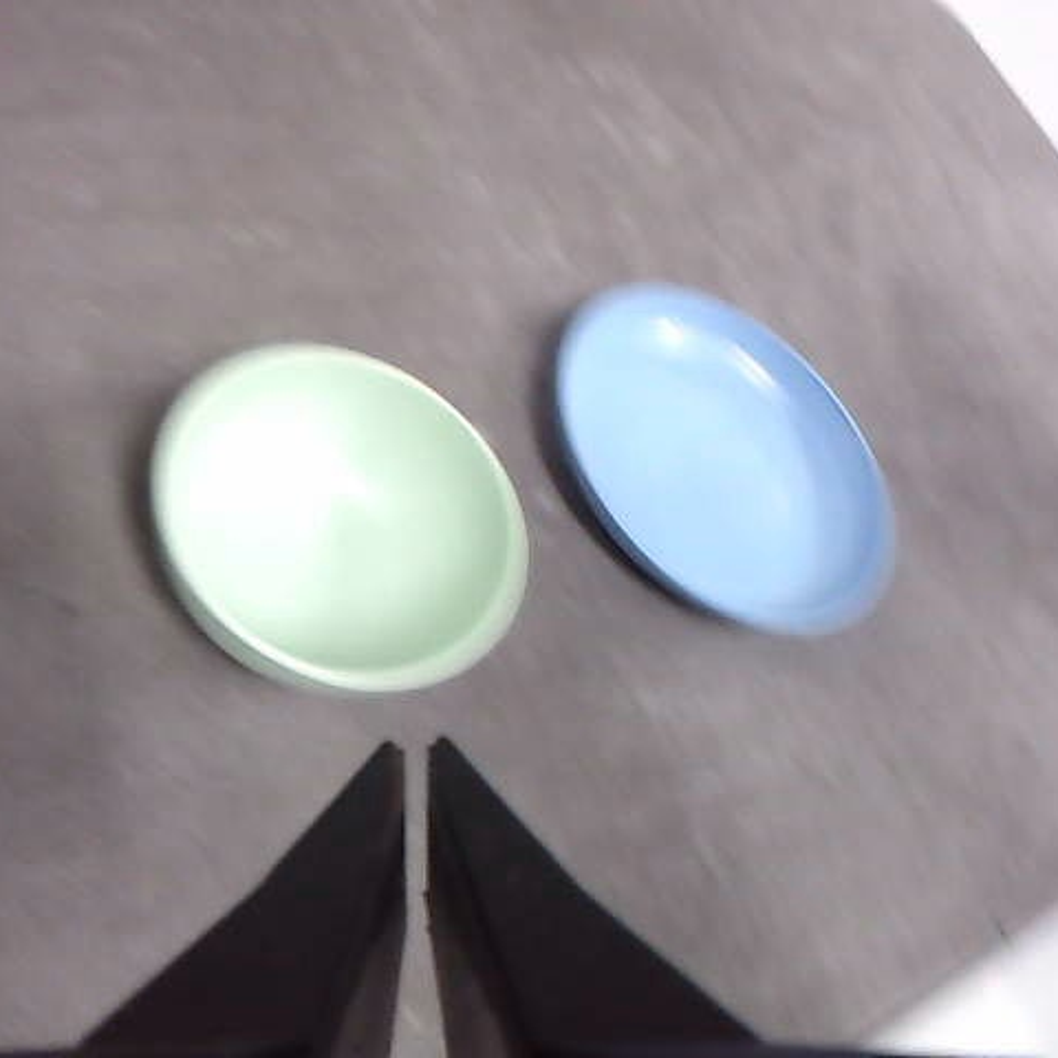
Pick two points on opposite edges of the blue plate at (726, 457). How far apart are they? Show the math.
True size: about 20.4 cm
Edge pixels: (565, 327), (875, 598)
Apparent size = sqrt((875 - 565)^2 + (598 - 327)^2) = 412 px
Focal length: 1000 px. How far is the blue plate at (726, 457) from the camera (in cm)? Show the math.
Distance from the camera = focal length * true size / apparent size = 1000 * 20.4 / 412 = 49.5 cm
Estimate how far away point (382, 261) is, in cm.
49.8
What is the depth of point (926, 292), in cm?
72.2
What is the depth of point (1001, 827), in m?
0.495
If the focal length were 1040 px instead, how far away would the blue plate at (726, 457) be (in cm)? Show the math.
Distance from the camera = focal length * true size / apparent size = 1040 * 20.4 / 412 = 51.5 cm
